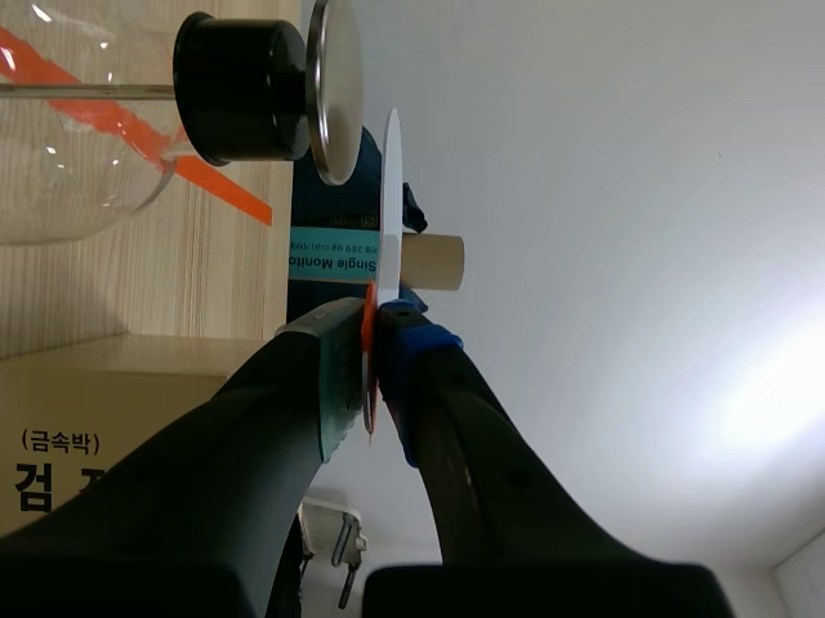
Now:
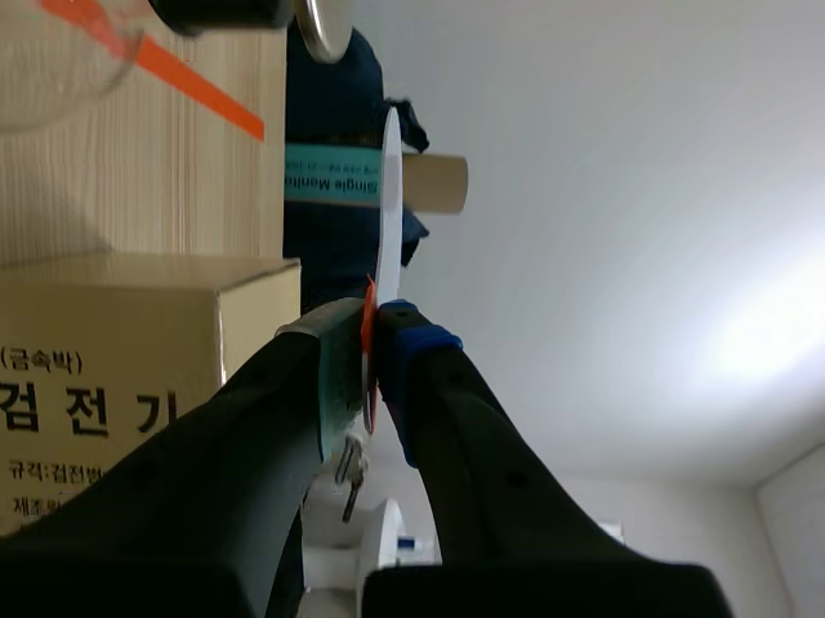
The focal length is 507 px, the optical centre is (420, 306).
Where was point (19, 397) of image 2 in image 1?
[36, 478]
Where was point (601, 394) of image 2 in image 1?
[605, 467]
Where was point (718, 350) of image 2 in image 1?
[721, 421]
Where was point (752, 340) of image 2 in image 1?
[753, 410]
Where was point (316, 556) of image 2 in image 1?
out of view
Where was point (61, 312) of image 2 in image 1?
[83, 396]
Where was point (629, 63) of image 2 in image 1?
[614, 148]
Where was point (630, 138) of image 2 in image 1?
[619, 215]
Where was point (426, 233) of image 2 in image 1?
[424, 308]
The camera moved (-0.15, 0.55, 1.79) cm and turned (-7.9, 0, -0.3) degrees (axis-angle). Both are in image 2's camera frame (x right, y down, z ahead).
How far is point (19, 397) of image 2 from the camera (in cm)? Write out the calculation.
Match in image 1: (36, 478)
Lens distortion: small
With the camera's turn undone = (36, 478) rotated by (7.9, 0, 0.3) degrees = (49, 401)
Disparity in x = 49 − 19 = 30 px
Pixels from centre = 49 − 420 = -371 px
Depth = (focal length × move right − pixels from centre × move ahead) ÷ disparity = (507 × (-0.15) − (-371) × 1.79) ÷ 30 = (-76.05 − (-664.09)) ÷ 30 = 588.04 ÷ 30 = 19.6 cm
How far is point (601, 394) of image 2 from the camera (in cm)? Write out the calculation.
Match in image 1: (605, 467)
Lens distortion: small
With the camera's turn undone = (605, 467) rotated by (7.9, 0, 0.3) degrees = (598, 394)
Disparity in x = 598 − 601 = -3 px, too small to triangulate
Estimated depth ≈ 191.7 cm
